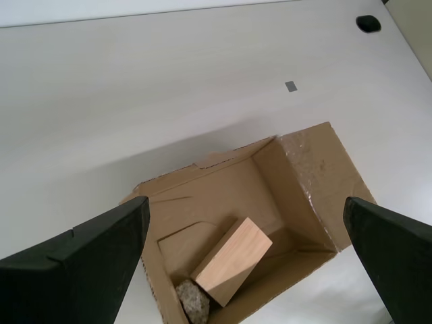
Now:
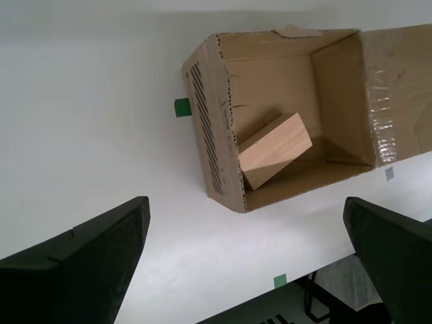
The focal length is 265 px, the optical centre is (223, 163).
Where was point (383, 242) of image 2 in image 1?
on the gripper
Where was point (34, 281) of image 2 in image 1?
on the gripper
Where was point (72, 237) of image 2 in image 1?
on the gripper
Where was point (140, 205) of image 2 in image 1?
on the gripper
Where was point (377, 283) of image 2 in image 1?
on the gripper
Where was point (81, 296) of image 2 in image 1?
on the gripper
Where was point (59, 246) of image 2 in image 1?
on the gripper
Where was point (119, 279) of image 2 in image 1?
on the gripper
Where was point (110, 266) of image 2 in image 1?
on the gripper
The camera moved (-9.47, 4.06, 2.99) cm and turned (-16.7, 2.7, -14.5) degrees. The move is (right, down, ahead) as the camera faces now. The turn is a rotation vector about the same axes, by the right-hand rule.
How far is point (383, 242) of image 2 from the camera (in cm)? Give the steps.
In image 1: it moves with the camera, so can't triangulate
Estimated depth: about 8.3 cm
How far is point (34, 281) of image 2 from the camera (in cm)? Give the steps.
In image 1: it moves with the camera, so can't triangulate
Estimated depth: about 5.0 cm
